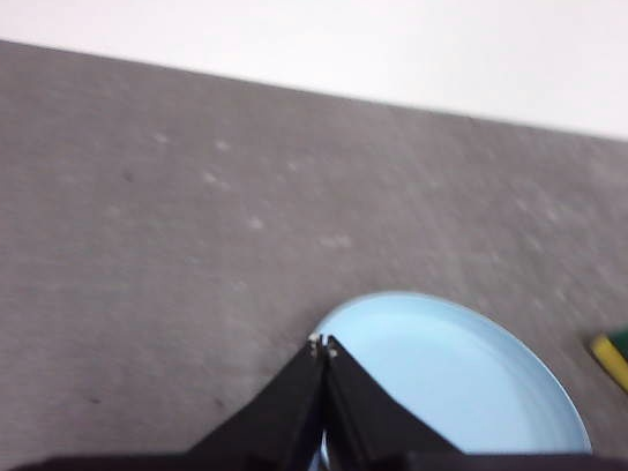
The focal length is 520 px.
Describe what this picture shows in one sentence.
A black gripper is positioned over a light blue, round plate on a speckled grey-brown surface, with a green and yellow object partly visible at the right edge.
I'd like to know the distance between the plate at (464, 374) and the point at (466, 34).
55.9 centimeters
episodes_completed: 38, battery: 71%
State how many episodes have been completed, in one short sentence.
38 episodes have been completed.
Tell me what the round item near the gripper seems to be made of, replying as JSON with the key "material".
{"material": "plastic"}
